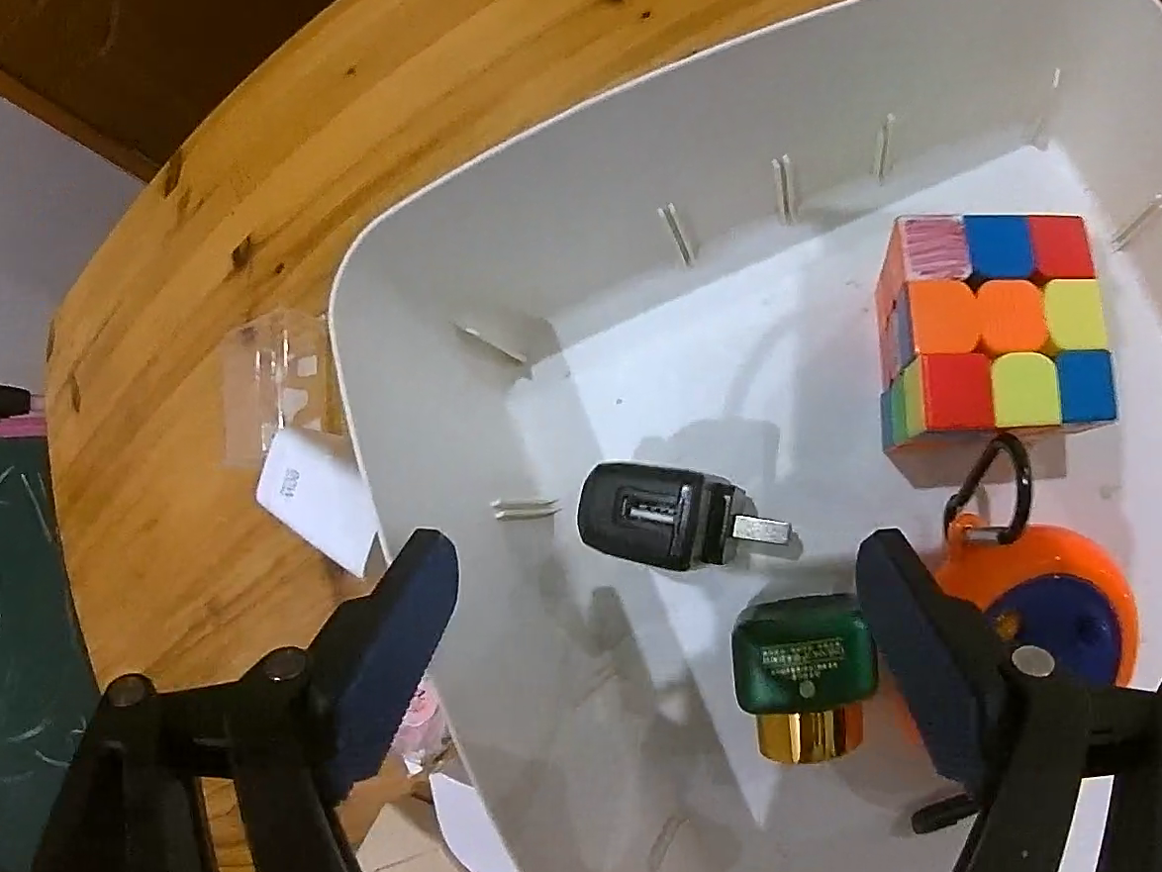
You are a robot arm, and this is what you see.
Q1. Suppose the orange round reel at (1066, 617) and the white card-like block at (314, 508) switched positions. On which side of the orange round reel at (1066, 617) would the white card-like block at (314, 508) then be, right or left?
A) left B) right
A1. B

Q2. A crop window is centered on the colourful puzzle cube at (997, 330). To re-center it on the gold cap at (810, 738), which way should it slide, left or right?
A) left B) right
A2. A

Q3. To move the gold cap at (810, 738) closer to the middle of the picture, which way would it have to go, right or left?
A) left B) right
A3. A

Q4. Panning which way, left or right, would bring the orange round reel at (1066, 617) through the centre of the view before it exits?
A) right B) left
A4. A

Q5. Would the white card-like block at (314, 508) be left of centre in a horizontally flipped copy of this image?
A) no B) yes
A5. A

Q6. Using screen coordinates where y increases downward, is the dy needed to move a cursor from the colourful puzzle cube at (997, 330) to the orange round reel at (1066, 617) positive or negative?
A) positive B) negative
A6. A

